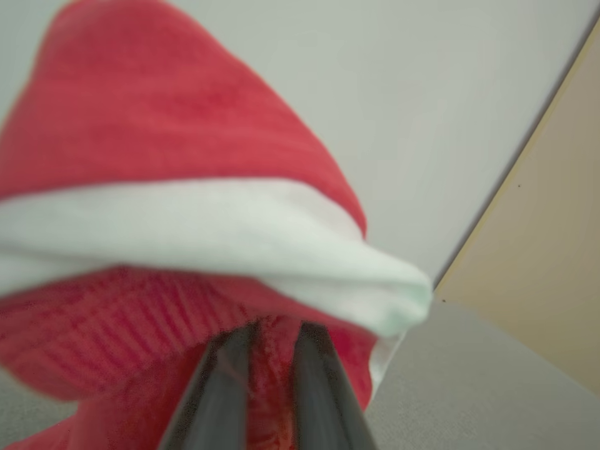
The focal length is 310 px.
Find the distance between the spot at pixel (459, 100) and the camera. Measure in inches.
24.3 inches

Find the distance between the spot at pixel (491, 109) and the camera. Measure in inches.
25.9 inches

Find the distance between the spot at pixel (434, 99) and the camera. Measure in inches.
23.6 inches

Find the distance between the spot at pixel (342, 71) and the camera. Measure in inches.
19.8 inches

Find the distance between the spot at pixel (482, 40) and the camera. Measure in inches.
22.8 inches

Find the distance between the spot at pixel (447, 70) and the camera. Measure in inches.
22.9 inches

